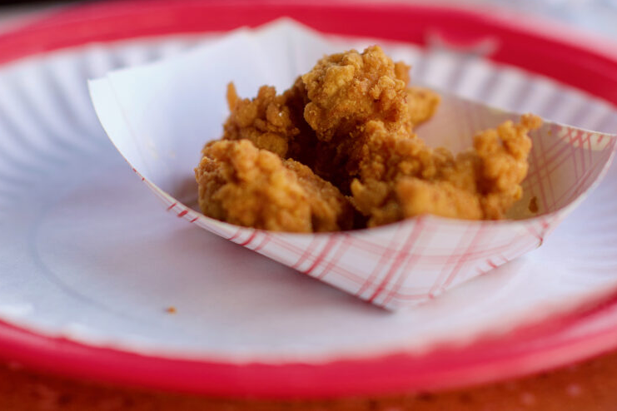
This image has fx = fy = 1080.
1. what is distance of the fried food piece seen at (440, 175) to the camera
27.8 cm.
